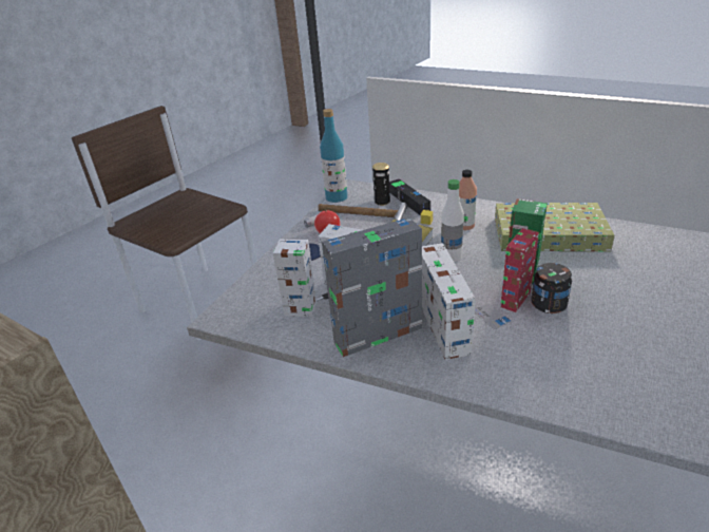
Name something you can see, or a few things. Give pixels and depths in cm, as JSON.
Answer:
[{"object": "box", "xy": [375, 284], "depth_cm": 116.8}]

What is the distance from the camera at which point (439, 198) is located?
1.83m

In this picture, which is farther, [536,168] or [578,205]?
[536,168]

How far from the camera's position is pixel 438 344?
1242mm

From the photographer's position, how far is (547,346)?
121.1 cm

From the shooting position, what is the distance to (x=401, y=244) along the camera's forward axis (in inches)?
44.96

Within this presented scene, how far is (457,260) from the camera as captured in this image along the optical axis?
1.52 m

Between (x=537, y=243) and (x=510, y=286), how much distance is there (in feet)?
0.47

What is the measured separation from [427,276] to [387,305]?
4.57 inches

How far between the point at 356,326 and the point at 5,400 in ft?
2.71

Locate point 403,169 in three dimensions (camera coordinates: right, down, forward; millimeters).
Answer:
(197, -386, 2190)

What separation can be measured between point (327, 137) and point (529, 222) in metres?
0.73

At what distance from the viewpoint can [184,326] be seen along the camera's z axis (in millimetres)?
2542

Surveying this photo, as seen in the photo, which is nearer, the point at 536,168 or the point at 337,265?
the point at 337,265

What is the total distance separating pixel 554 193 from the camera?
1969mm

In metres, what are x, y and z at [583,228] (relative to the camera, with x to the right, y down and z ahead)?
(0.650, -0.106, 1.512)

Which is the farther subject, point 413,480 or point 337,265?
point 413,480

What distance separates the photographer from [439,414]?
200.3 cm
